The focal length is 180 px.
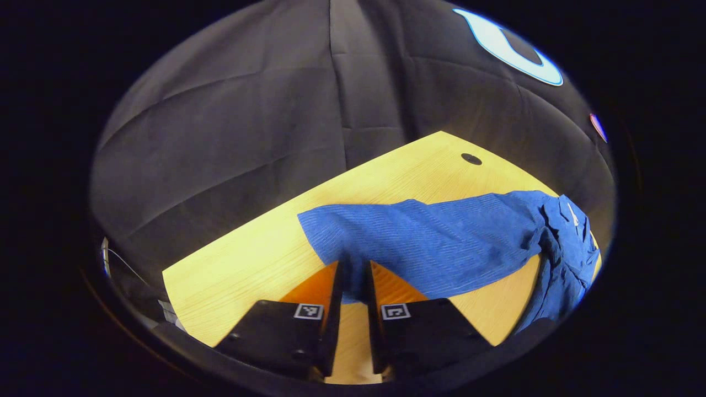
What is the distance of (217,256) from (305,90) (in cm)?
49.9

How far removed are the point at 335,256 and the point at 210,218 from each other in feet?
1.740

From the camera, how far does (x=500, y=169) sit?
0.986 feet

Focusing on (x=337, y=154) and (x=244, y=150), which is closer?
(x=244, y=150)

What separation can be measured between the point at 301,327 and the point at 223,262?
126 mm

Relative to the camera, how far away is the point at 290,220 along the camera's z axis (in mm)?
173

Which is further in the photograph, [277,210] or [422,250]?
[277,210]

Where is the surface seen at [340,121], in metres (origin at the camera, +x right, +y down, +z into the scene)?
(-0.038, -0.292, 0.503)

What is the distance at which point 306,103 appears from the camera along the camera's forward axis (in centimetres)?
42.1

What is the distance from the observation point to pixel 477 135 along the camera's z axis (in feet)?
1.191

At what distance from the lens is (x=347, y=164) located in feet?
2.018

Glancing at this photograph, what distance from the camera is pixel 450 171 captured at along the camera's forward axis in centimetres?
27.1

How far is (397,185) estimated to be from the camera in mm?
229

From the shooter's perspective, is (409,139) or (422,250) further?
(409,139)

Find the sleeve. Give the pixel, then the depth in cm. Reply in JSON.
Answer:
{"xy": [435, 242], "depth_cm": 15.5}

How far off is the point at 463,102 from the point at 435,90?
0.089 metres

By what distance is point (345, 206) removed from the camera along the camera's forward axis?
182 mm

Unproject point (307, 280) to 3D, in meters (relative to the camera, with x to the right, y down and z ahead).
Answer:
(-0.030, 0.059, 0.104)
